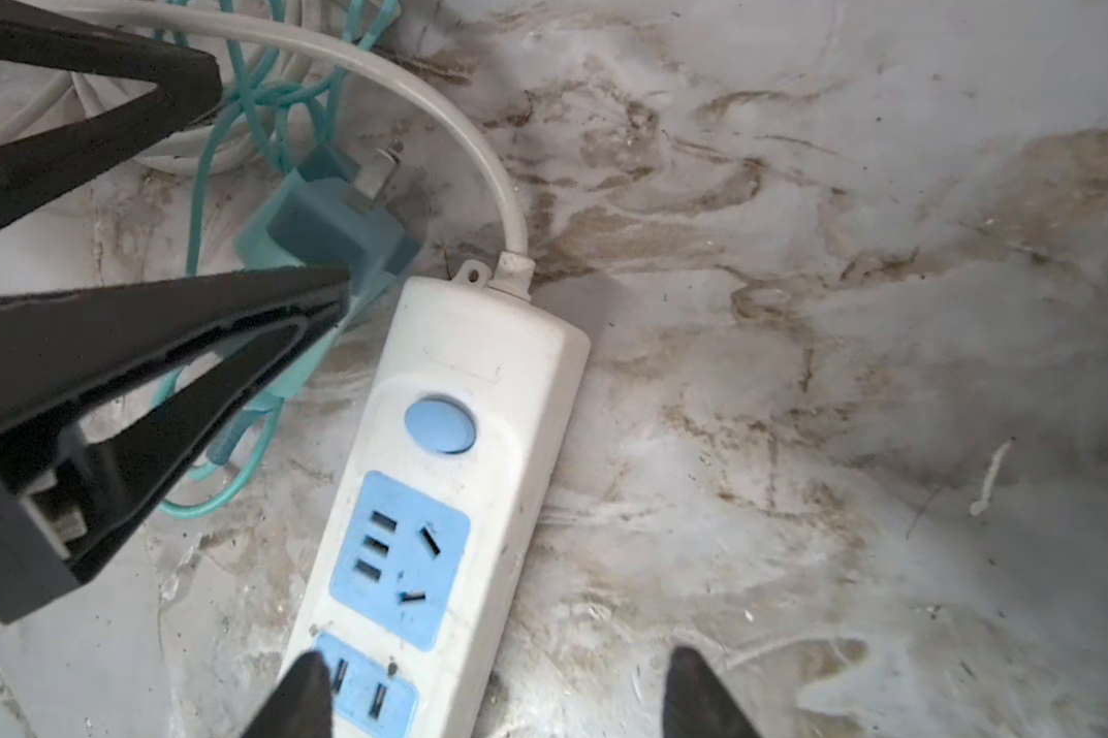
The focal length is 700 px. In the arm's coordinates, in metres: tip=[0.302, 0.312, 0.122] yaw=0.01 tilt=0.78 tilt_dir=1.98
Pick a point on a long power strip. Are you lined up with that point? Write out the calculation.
Long power strip: at (481, 366)
Where the gripper would land if lowered vertically: (638, 584)
Error right in the image: about -0.032 m
Error up in the image: about 0.052 m
Image right, in the arm's axes = (cos(yaw), sin(yaw)) = (cos(0.01), sin(0.01)) = (1.000, 0.010)
Image up, in the arm's axes = (-sin(yaw), cos(yaw)) = (-0.010, 1.000)
Move = error right * image right + error up * image up = -0.032 * (1.000, 0.010) + 0.052 * (-0.010, 1.000) = (-0.033, 0.052) m
New position = tip + move = (0.302, 0.312) + (-0.033, 0.052) = (0.269, 0.364) m
Distance to move = sqrt((-0.033)^2 + 0.052^2) = 0.062 m
Lined up (within 0.02 m)? 0.062 >= 0.02, so no
